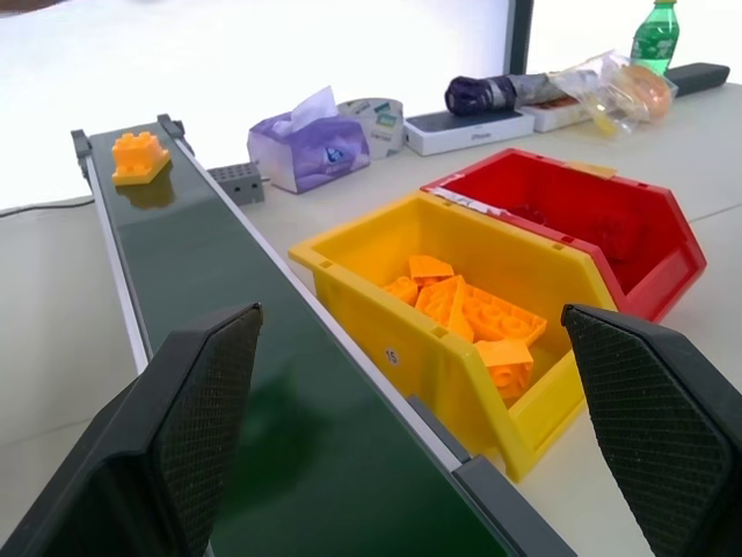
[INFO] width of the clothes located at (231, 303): not in frame
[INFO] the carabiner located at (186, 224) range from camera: not visible
